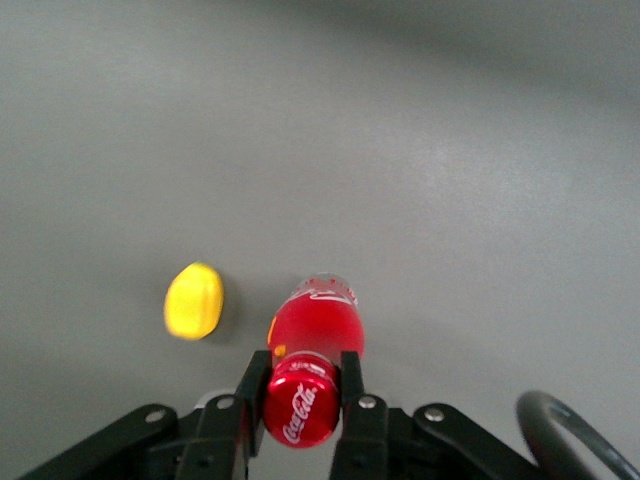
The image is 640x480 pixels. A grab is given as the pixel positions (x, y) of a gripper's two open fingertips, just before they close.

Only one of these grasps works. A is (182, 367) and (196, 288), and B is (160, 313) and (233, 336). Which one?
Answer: B

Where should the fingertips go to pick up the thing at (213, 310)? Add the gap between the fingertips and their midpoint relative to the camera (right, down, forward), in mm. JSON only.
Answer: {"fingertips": [[166, 288], [236, 311]], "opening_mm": 80, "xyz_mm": [-131, 63, 409]}

